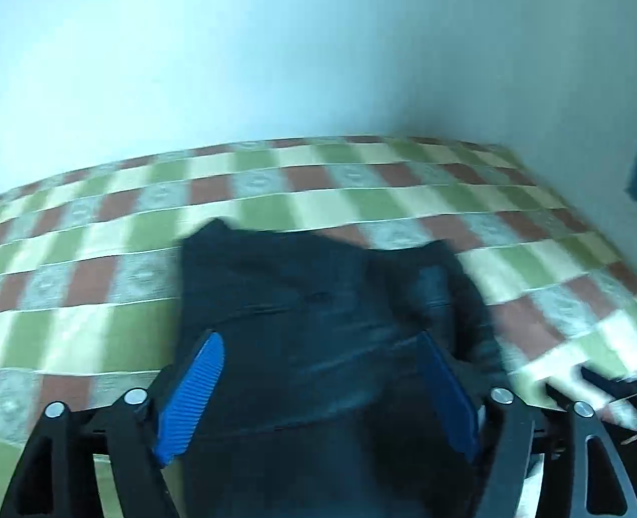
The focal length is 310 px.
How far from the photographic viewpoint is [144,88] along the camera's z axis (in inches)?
23.85

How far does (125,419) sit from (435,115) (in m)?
0.931

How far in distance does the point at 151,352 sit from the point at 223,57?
0.666 metres

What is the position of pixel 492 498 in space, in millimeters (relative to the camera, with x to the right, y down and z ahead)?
(33, 46, 39)

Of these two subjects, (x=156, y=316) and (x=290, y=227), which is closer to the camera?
(x=156, y=316)

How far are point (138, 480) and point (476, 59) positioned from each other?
3.299 ft

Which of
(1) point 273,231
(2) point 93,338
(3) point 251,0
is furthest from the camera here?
(3) point 251,0

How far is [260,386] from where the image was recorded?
247 millimetres

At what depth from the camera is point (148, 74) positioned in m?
0.586

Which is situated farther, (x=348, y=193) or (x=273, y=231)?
(x=348, y=193)

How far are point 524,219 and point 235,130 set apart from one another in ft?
2.337

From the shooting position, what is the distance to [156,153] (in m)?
0.714

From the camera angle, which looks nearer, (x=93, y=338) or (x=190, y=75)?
(x=93, y=338)

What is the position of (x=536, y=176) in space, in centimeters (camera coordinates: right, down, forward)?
(63.3, -24.1, 71.8)

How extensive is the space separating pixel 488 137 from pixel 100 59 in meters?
1.154

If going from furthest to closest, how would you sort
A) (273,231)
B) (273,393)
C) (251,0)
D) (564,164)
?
(564,164) → (251,0) → (273,231) → (273,393)

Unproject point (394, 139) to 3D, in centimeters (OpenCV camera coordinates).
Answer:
(20.8, -32.8, 79.2)

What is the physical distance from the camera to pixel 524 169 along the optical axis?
0.741m

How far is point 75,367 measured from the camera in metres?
0.263

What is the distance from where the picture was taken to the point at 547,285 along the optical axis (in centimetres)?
38.1

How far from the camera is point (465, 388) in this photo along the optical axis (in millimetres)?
74

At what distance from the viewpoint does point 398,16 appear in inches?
23.22

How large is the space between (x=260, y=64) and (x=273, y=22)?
11.5cm
